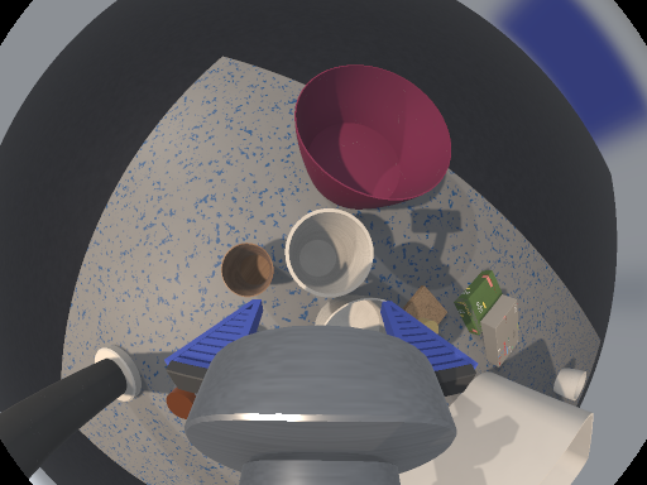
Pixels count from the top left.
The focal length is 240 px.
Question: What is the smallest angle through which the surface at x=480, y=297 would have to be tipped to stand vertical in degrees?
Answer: About 89°

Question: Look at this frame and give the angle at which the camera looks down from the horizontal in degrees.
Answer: About 80°

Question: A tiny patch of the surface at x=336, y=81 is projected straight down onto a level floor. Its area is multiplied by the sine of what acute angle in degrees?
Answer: About 7°

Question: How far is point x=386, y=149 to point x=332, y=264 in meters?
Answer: About 0.180 metres

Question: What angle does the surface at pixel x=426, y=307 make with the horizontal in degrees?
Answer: About 0°

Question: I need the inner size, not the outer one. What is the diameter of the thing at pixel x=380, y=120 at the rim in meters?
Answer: About 0.164 metres

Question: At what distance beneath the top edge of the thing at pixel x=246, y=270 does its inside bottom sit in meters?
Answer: About 0.052 metres

